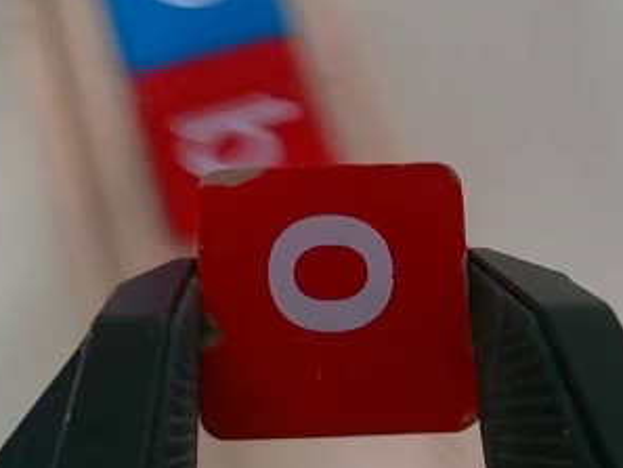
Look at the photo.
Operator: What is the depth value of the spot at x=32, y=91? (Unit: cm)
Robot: 14.6cm from the camera.
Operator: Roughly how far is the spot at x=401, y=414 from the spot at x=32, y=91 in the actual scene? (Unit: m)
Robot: Roughly 0.091m.
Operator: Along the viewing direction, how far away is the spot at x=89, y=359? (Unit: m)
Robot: Close to 0.073m.
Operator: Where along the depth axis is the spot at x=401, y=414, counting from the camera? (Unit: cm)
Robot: About 9.4cm.
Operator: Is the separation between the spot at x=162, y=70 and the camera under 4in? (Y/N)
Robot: N
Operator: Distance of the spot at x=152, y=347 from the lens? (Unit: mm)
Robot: 73mm.
